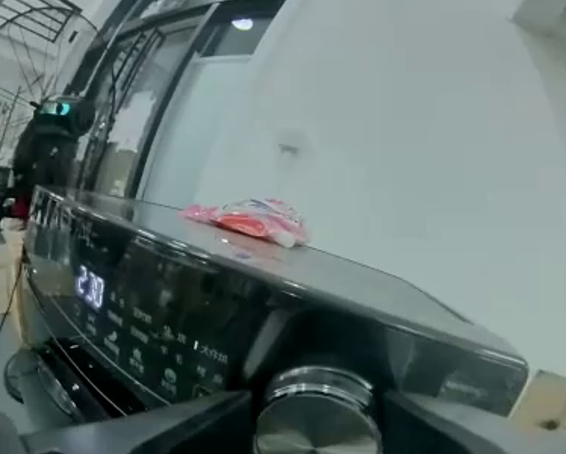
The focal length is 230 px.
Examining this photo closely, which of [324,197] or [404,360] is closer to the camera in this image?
[404,360]

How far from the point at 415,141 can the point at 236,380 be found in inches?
37.41

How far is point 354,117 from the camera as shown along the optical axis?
0.88m

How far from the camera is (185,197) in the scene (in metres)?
1.58

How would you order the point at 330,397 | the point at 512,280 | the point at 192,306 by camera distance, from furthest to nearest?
the point at 512,280 > the point at 192,306 > the point at 330,397

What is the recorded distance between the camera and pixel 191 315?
0.338 feet

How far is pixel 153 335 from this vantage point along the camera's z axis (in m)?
0.11

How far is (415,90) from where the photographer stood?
0.80 meters

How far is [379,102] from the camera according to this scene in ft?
2.78

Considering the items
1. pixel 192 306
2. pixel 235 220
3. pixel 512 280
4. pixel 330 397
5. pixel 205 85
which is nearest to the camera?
pixel 330 397

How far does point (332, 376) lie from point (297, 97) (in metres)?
1.09

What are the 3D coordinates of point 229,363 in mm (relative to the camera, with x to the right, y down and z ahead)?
(-27, 62, 94)

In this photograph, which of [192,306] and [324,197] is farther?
[324,197]

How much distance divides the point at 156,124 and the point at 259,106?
1.12 m

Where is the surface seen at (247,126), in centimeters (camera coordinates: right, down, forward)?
(-16.4, -45.3, 104.3)

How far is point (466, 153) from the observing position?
2.320 feet

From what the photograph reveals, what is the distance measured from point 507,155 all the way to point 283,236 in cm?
95.8

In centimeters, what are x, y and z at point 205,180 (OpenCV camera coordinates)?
(-35.4, -21.6, 106.6)

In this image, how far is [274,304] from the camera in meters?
0.10

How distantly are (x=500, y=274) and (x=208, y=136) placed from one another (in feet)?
5.87

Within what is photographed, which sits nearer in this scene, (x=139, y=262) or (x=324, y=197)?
(x=139, y=262)

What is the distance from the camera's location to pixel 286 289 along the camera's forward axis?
0.10 meters

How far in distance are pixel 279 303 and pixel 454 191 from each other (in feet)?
2.92
